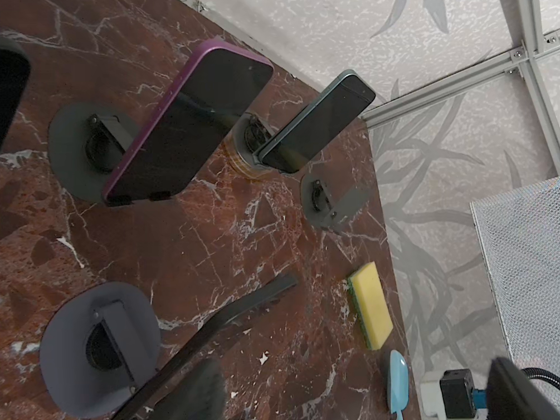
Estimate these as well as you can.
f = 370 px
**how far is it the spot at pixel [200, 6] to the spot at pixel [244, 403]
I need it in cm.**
45.4 cm

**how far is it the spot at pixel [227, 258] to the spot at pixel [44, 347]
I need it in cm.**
17.3 cm

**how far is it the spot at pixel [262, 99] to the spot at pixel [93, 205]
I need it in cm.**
27.8 cm

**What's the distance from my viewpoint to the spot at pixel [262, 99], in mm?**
546 mm

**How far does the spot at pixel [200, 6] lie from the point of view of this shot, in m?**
0.514 m

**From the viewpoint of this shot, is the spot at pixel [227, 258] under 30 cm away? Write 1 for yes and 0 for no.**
0

